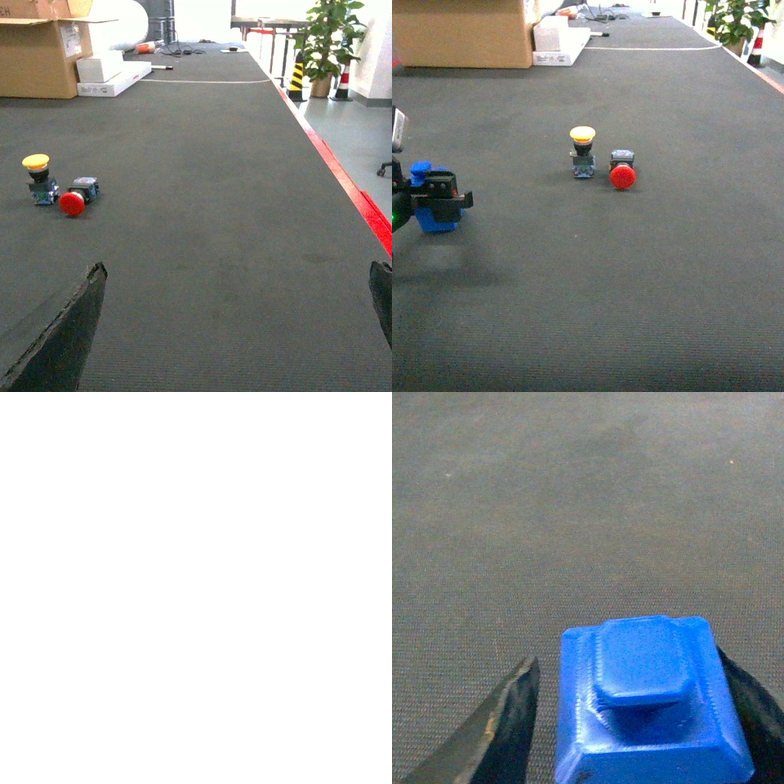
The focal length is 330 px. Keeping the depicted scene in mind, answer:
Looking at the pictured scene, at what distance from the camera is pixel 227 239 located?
1.533ft

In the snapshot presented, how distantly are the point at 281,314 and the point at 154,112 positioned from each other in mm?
810

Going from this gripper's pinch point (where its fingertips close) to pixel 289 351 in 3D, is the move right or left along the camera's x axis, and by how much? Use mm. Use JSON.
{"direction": "right", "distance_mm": 78}

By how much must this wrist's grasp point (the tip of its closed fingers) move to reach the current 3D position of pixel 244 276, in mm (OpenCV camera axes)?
(47, 74, 301)

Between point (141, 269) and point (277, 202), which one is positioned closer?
point (141, 269)

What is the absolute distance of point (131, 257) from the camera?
0.433 meters

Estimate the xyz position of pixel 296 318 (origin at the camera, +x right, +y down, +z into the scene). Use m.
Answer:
(0.108, 0.131, 0.346)

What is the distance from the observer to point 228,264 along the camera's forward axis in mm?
418

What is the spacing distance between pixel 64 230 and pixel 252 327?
304mm

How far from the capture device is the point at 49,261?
42.8 centimetres

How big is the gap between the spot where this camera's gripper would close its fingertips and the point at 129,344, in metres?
0.266

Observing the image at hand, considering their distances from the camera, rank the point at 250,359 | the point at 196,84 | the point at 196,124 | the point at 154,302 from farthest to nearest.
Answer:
the point at 196,84 > the point at 196,124 > the point at 154,302 > the point at 250,359

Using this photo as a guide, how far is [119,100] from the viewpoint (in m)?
1.161

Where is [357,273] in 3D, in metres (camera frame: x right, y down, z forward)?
(0.203, 0.098, 0.403)

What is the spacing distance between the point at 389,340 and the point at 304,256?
0.359 meters

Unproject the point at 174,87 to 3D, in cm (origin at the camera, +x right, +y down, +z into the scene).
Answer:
(-8.7, -44.8, 136.1)

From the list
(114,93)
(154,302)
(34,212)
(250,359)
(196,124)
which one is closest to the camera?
(250,359)

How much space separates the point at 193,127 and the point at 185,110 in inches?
6.60

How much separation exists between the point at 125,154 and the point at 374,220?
52.3 centimetres

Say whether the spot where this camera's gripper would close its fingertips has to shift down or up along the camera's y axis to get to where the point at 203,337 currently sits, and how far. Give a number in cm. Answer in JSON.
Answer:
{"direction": "down", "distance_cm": 11.8}

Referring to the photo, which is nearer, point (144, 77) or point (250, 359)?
point (250, 359)

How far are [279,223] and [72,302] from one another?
0.452 meters

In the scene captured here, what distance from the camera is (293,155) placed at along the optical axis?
751 millimetres

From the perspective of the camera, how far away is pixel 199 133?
875 millimetres

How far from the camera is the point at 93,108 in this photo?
1.067 meters

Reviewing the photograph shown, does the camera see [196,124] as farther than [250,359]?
Yes

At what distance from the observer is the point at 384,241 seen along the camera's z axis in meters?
0.464
